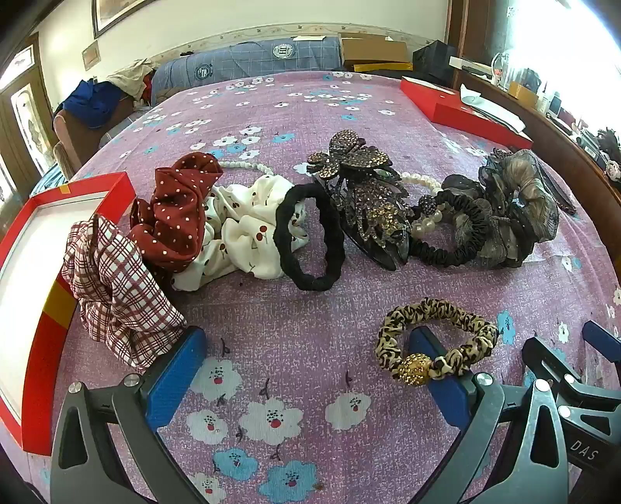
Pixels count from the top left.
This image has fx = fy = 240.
If you measured straight from the red dotted scrunchie at (x=178, y=209) to the leopard scrunchie at (x=435, y=340) with a ruler, what would you get? Measure in mm. -> Approx. 134 mm
In this image, which is closer: the leopard scrunchie at (x=435, y=340) or the purple floral cloth at (x=294, y=337)? -> The leopard scrunchie
Next: point (x=252, y=286) or point (x=393, y=351), which is closer to the camera? -> Point (x=393, y=351)
Ranking the plaid scrunchie at (x=116, y=294) and the white cherry scrunchie at (x=244, y=229) by distance from the camera, which comes out farther? -> The white cherry scrunchie
